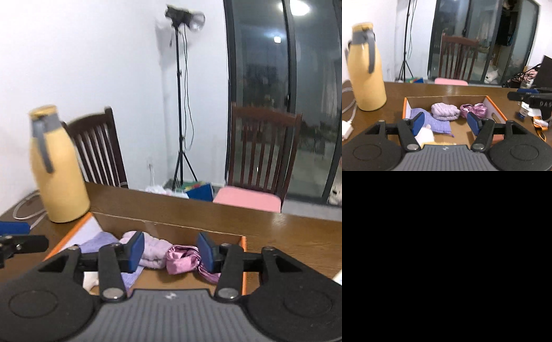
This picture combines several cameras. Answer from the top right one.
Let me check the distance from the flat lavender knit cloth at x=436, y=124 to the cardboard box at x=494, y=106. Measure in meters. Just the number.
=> 0.227
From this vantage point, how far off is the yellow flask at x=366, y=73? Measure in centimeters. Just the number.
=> 28.8
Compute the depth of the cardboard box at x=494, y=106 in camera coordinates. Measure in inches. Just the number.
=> 15.6
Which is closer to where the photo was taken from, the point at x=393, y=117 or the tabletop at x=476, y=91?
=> point at x=393, y=117
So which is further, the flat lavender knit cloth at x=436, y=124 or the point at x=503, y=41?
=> point at x=503, y=41
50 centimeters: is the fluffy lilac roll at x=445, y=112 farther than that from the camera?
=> no
